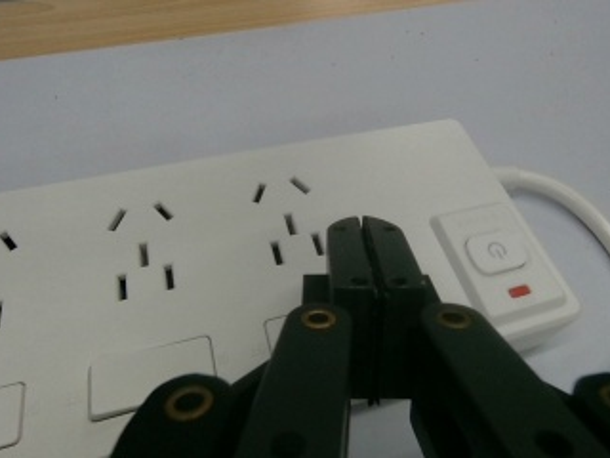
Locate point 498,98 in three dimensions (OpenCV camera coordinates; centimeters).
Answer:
(9.9, -6.7, 20.7)

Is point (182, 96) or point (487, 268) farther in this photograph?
point (182, 96)

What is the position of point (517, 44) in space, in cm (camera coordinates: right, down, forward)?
(12.3, -10.7, 23.5)

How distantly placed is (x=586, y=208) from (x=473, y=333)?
0.420ft

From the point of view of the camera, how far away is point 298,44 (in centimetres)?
22.4

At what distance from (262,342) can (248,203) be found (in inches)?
1.81

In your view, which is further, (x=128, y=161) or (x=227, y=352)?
(x=128, y=161)

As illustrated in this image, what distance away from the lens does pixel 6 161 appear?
0.566ft

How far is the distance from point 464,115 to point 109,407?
0.187 meters

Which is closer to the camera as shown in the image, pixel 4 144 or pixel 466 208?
pixel 466 208

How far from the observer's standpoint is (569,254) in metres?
0.156

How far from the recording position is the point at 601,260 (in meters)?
0.155

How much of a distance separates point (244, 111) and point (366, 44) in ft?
0.277

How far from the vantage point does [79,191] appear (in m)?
0.134

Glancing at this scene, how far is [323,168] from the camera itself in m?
0.144

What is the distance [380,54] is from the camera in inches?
8.75

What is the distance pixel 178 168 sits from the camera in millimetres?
141

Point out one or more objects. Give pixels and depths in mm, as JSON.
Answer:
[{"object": "white plastic power strip", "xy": [201, 258], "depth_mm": 122}]
